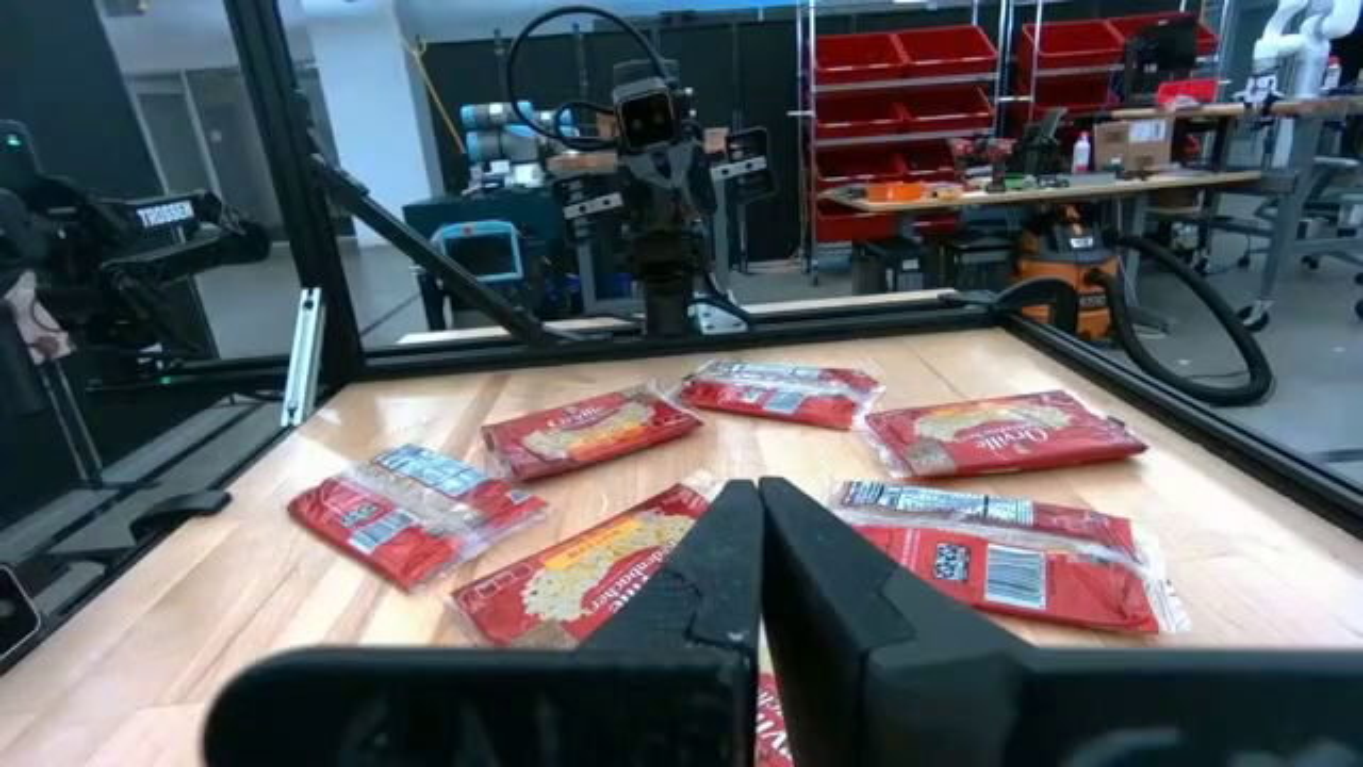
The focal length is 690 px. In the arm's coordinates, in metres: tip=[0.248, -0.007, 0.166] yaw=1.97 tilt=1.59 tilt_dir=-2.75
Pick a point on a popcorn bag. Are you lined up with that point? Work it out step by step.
Popcorn bag: at (1025, 433)
Where the gripper would land if lowered vertically: below the image
Error right in the image ≈ 0.214 m
Error up in the image ≈ 0.343 m
Image right, in the arm's axes = (cos(yaw), sin(yaw)) = (cos(1.97), sin(1.97)) = (-0.389, 0.921)
Image up, in the arm's axes = (-sin(yaw), cos(yaw)) = (-0.921, -0.389)
Move = error right × image right + error up × image up = 0.214 × (-0.389, 0.921) + 0.343 × (-0.921, -0.389) = (-0.399, 0.064) m
Goal = tip + move = (0.248, -0.007) + (-0.399, 0.064) = (-0.151, 0.057) m
Length of the move = √((-0.399)² + 0.064²) = 0.404 m
Lined up (within 0.02 m)? 0.404 ≥ 0.02, so no
